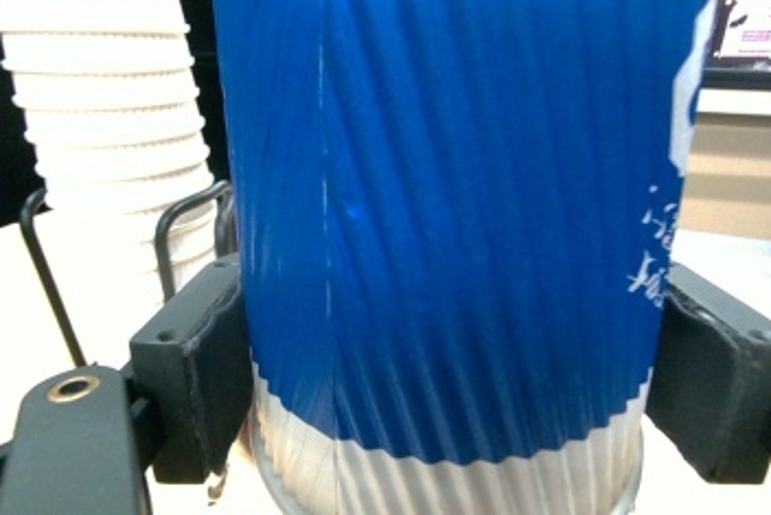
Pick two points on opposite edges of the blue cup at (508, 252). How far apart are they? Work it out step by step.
True size ~ 5.5 cm
Endpoints: (242, 252), (669, 252)
Apparent size = 669 - 242 = 427 px
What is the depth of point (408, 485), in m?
0.063
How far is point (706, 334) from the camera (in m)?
0.070
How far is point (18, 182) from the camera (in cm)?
110.5
